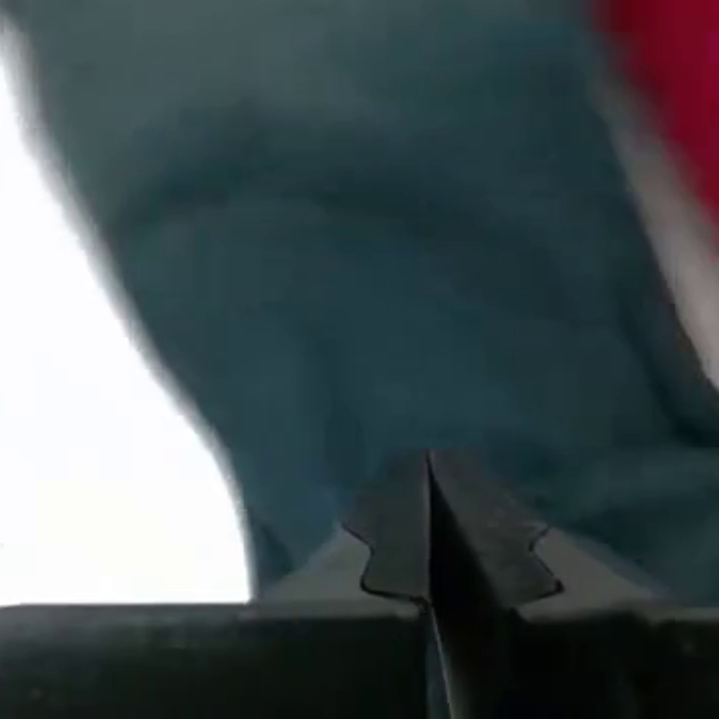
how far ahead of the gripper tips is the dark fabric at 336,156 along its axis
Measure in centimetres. approx. 17.0 centimetres
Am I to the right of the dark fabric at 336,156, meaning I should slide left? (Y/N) Y
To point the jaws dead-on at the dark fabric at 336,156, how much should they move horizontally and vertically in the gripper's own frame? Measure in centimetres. left 1.9 centimetres and up 4.2 centimetres
